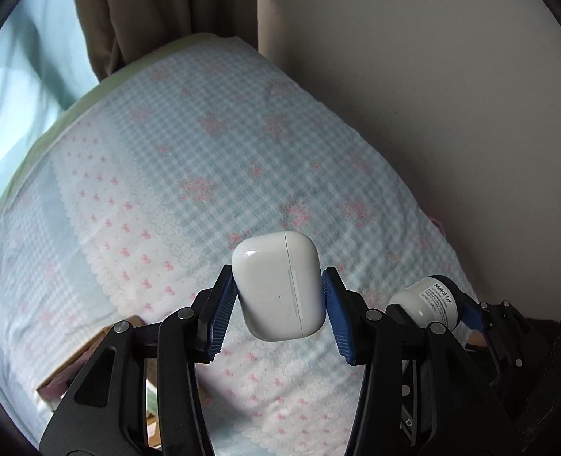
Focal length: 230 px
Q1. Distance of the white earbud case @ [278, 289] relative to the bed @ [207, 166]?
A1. 286 millimetres.

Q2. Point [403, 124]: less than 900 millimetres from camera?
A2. Yes.

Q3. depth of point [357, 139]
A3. 393 millimetres.

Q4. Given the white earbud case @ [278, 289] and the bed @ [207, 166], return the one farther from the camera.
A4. The bed.

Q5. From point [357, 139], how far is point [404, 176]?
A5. 230 millimetres.

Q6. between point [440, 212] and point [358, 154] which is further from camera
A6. Point [440, 212].

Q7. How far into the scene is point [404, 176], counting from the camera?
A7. 527 millimetres.

